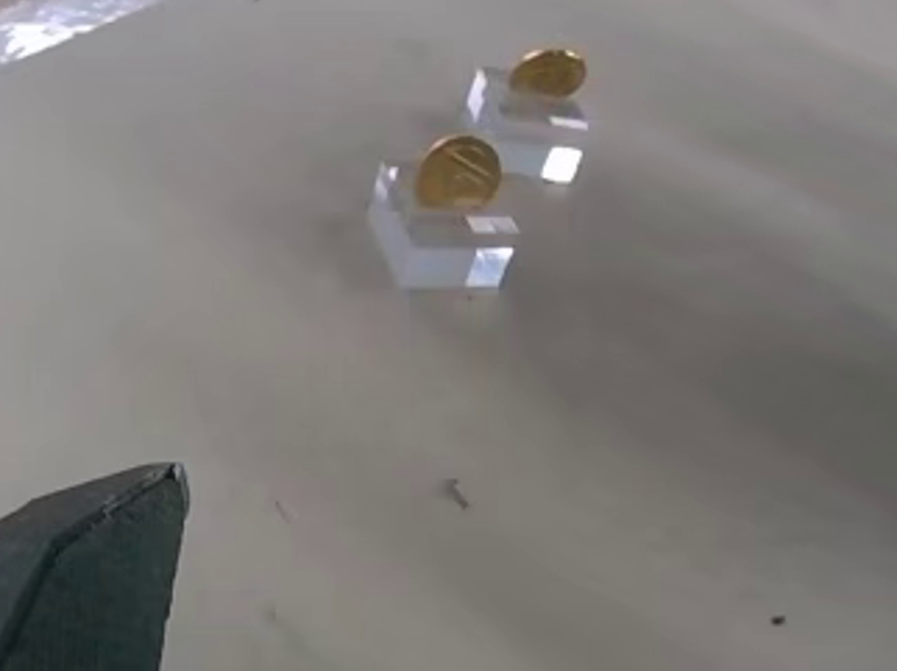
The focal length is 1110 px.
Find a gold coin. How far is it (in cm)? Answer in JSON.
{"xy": [463, 171], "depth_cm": 26.9}
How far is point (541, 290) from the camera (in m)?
0.285
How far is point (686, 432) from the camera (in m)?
0.260
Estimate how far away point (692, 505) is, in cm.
24.2
